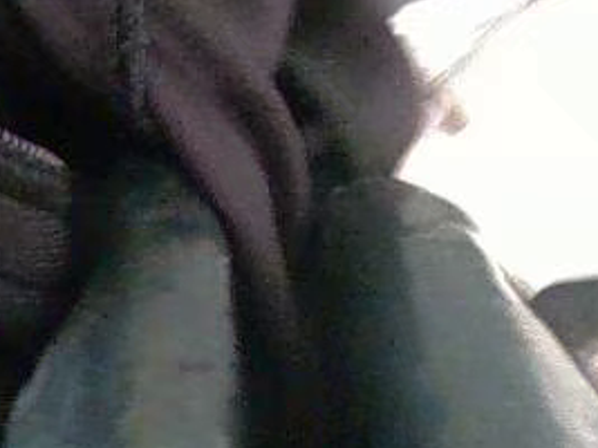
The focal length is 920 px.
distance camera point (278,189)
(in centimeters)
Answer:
8.4 cm.
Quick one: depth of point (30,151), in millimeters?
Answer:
77 mm.
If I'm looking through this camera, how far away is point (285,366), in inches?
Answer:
3.1 in.
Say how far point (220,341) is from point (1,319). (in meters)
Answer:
0.026 m.
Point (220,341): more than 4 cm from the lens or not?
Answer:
Yes.
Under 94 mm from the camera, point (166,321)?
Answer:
Yes.
